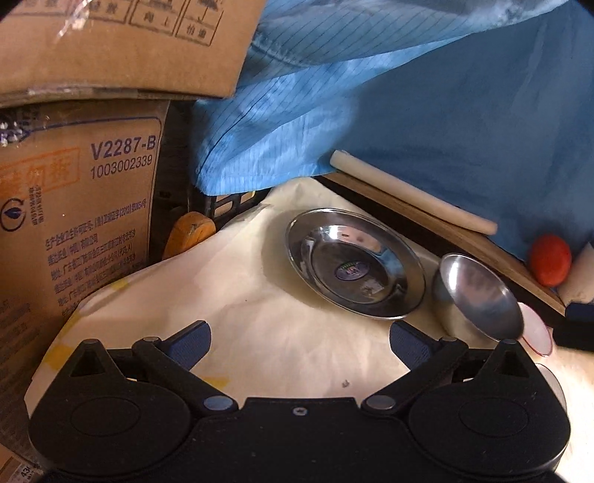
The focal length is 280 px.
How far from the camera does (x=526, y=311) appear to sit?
271 mm

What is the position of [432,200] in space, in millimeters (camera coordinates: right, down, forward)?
(153, -64, 289)

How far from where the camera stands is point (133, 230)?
168 mm

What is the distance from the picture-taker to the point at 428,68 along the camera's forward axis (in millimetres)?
236

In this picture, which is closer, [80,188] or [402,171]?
[80,188]

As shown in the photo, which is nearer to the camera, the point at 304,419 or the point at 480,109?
the point at 304,419

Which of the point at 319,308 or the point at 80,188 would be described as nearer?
the point at 80,188

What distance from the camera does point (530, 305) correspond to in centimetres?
29.2

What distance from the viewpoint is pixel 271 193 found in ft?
1.070

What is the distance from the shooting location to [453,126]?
0.900 ft

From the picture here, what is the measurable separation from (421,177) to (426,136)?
2.28 inches

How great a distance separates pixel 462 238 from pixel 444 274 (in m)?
0.066

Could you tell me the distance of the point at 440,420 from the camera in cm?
4.7

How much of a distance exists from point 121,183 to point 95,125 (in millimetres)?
44

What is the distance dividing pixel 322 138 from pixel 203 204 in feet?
0.469

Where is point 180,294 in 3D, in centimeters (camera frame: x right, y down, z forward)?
(-7.7, 2.4, 16.8)

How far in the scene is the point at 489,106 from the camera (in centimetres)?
24.2

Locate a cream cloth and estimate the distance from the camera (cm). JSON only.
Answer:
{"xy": [238, 297], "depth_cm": 21.1}
